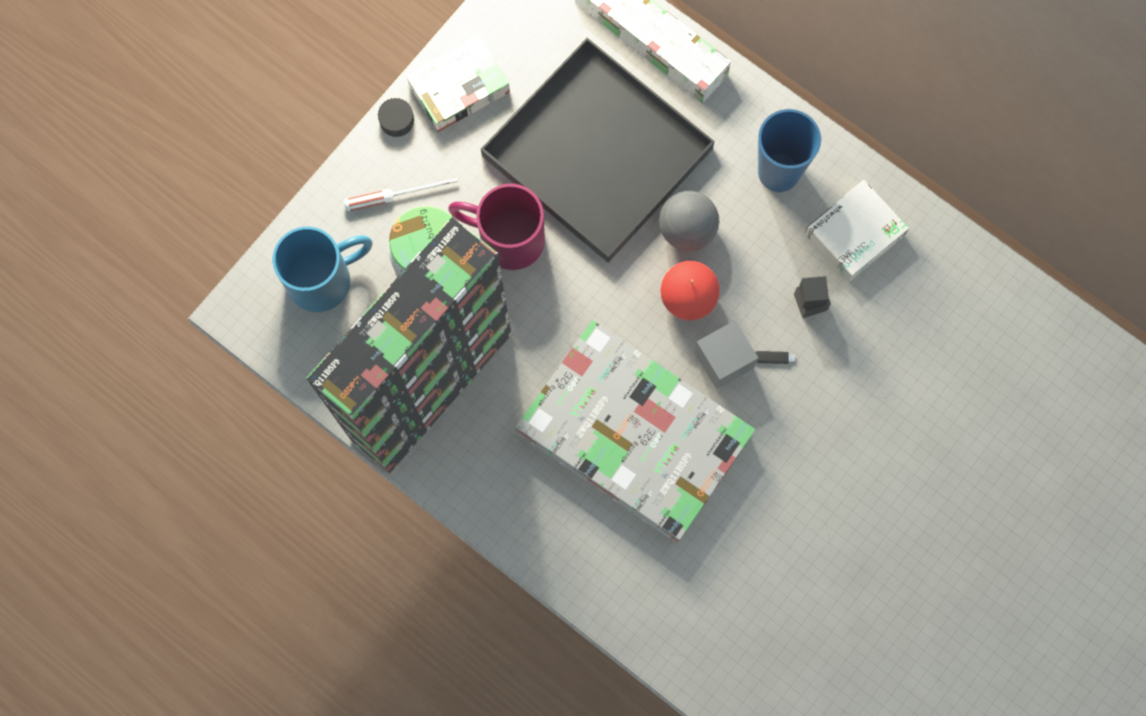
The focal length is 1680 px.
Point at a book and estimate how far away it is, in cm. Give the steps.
Pixel: (635, 430)
Opposite edges: (553, 374), (716, 486)
Size in the image = sqrt((716 - 553)**2 + (486 - 374)**2) = 198 px
Physical size ~ 21.3 cm
Depth = focal length * physical size / size in the image = 1680 * 21.3 / 198 = 180.7 cm
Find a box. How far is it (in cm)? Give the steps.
Pixel: (458, 83)
Opposite edges: (421, 104), (496, 62)
Size in the image = sqrt((496 - 421)**2 + (104 - 62)**2) = 86 px
Physical size ~ 9.7 cm
Depth = focal length * physical size / size in the image = 1680 * 9.7 / 86 = 189.5 cm
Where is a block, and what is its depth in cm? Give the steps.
Pixel: (725, 354)
Opposite edges: (702, 367), (748, 342)
Size in the image = sqrt((748 - 702)**2 + (367 - 342)**2) = 52 px
Physical size ~ 5.6 cm
Depth = focal length * physical size / size in the image = 1680 * 5.6 / 52 = 180.9 cm
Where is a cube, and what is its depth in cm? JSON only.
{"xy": [814, 292], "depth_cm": 181.8}
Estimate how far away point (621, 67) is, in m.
1.916
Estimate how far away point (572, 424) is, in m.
1.810
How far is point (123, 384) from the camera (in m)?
2.491
